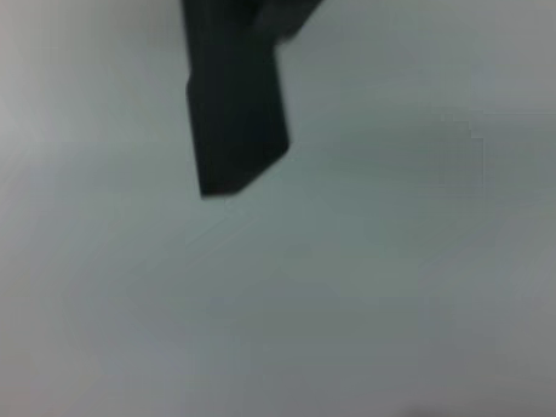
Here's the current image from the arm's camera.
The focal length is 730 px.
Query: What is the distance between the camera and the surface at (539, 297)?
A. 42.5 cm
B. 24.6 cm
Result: B. 24.6 cm
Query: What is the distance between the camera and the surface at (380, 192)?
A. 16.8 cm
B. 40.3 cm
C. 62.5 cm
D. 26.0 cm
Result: D. 26.0 cm
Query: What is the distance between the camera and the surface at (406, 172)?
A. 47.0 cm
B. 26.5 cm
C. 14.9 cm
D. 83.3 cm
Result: B. 26.5 cm
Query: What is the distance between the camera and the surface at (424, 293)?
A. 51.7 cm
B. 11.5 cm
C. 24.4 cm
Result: C. 24.4 cm
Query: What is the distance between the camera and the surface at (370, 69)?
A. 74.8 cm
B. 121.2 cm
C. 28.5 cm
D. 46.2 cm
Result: C. 28.5 cm
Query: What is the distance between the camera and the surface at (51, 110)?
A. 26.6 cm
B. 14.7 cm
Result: A. 26.6 cm
